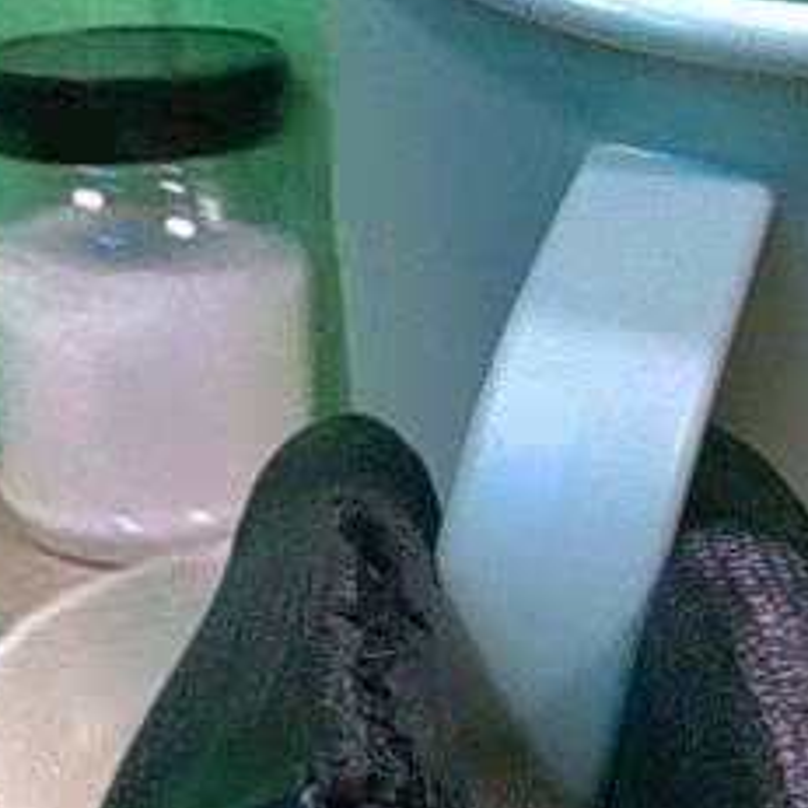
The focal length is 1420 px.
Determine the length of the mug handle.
In the real world, the longest dimension of the mug handle is about 3.3 centimetres.

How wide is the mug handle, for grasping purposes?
The breadth of the mug handle is about 1.2 centimetres.

